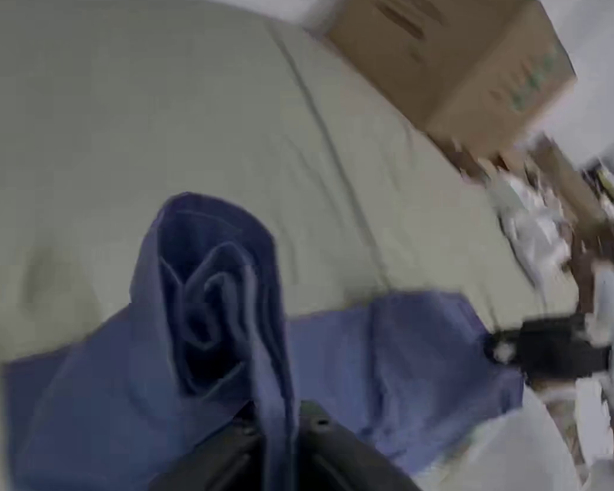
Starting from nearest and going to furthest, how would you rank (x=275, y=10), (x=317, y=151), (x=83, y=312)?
(x=83, y=312)
(x=317, y=151)
(x=275, y=10)

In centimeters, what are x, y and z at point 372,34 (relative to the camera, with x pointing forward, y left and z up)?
(88.3, -20.7, 63.9)

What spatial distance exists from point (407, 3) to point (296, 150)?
719 mm

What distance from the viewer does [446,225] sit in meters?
0.553

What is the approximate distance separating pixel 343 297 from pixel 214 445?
9.99 inches

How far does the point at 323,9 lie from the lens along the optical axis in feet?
3.330

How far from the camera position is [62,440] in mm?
129

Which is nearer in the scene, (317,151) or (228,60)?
(317,151)

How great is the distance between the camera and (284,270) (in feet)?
1.003

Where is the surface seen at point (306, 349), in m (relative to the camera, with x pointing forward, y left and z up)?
(0.258, 0.000, -0.083)

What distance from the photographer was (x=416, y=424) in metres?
0.254

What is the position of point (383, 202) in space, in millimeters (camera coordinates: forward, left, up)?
(480, -111, 63)

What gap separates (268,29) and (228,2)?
0.663ft

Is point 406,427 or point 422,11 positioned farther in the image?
point 422,11

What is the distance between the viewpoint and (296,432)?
8.5 cm

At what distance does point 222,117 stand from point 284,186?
0.136 meters

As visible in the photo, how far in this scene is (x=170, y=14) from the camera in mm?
597

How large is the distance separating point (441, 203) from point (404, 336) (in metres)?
0.373

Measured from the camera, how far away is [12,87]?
268mm

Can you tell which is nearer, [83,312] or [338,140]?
[83,312]

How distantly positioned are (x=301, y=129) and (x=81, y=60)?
34.4cm

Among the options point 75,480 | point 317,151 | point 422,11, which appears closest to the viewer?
point 75,480

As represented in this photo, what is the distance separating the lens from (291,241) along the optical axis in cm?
33.4
